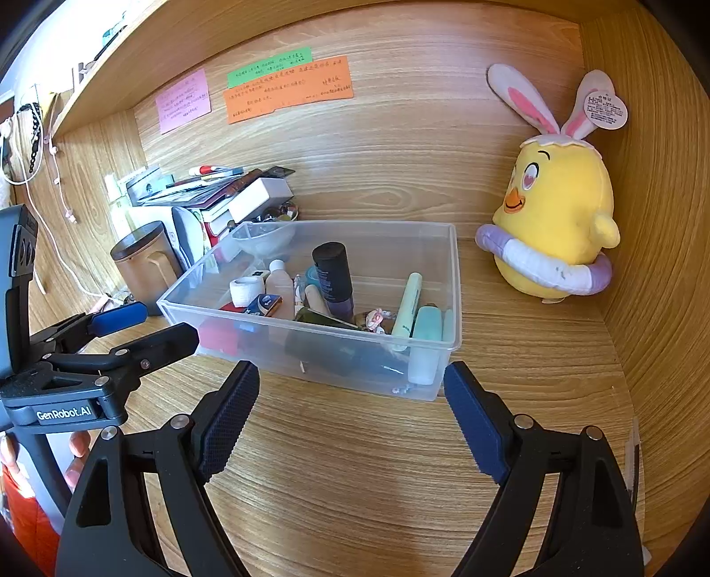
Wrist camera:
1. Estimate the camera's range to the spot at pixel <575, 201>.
165 millimeters, roughly.
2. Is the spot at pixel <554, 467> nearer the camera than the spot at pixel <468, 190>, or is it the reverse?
The spot at pixel <554, 467> is closest.
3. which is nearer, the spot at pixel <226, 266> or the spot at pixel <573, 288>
The spot at pixel <573, 288>.
